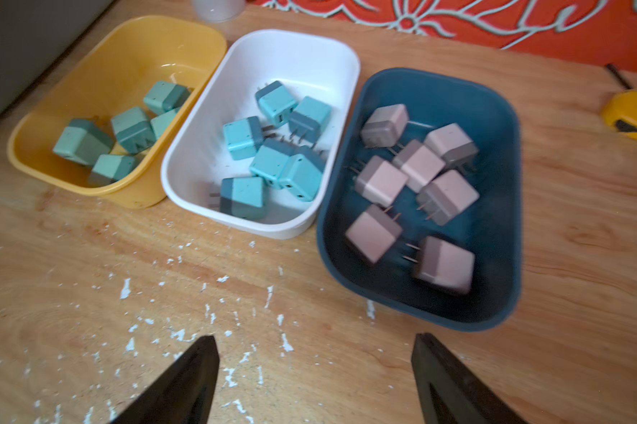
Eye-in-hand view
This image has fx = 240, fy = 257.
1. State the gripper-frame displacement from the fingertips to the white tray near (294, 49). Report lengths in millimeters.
29 to the left, 122 up and 300 forward
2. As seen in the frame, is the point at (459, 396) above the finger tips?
no
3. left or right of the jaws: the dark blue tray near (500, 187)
right
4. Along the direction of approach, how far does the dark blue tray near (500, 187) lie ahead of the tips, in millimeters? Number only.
157
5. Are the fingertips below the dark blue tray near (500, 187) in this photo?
yes
